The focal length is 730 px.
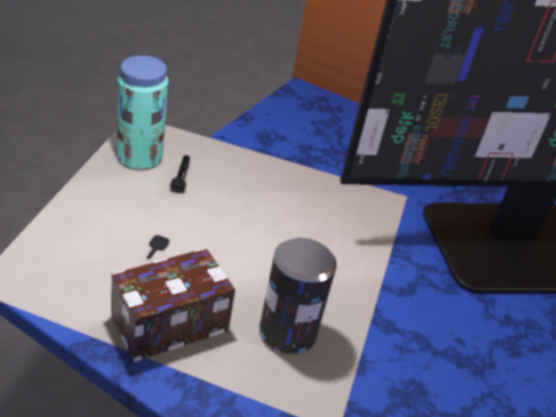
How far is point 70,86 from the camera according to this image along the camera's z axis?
2.563 m

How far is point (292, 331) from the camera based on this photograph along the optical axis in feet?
2.604

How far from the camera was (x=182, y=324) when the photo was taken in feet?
2.559

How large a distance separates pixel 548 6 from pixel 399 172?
0.241 meters

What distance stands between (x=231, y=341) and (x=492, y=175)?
0.381 meters

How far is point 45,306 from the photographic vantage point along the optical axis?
815 millimetres

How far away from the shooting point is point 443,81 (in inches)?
32.59

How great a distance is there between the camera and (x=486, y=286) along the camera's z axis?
94.6 centimetres

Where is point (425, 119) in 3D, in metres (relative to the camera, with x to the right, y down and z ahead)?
(0.166, -0.102, 0.857)

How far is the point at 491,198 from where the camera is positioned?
111.1 cm

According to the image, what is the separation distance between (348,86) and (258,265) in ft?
1.550

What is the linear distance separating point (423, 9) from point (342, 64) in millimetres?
498

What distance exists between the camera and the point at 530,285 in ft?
3.153

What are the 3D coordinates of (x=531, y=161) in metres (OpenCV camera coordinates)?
(0.304, -0.058, 0.926)

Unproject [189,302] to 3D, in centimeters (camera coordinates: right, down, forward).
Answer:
(-9.3, 9.8, 76.3)

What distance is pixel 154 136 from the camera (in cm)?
100.5
